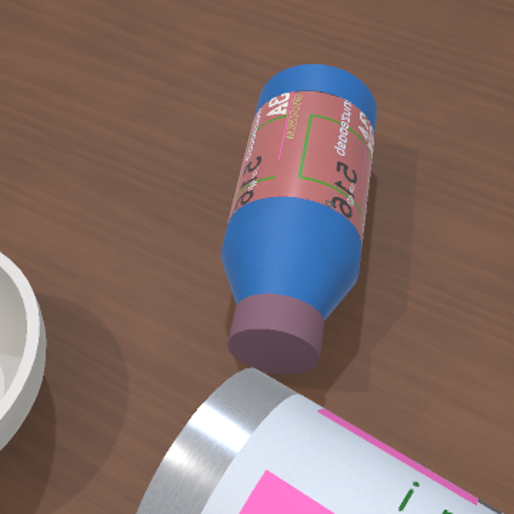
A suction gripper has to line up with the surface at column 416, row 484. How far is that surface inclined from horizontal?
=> 38°
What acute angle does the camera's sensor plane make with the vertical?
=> 54°
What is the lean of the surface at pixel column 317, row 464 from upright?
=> 74°
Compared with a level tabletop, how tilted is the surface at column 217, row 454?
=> 5°
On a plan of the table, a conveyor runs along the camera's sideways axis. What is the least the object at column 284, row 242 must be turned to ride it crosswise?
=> 13°
